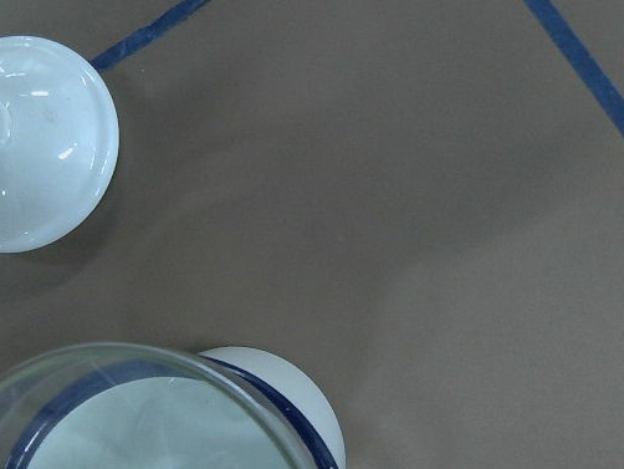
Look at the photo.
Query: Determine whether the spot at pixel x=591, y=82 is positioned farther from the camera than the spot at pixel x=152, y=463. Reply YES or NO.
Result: YES.
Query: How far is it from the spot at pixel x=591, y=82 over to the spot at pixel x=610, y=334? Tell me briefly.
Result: 0.112 meters
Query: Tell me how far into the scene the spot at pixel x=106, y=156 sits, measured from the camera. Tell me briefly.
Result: About 0.267 meters.
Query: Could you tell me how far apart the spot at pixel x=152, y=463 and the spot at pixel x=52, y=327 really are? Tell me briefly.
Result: It's about 0.109 meters.
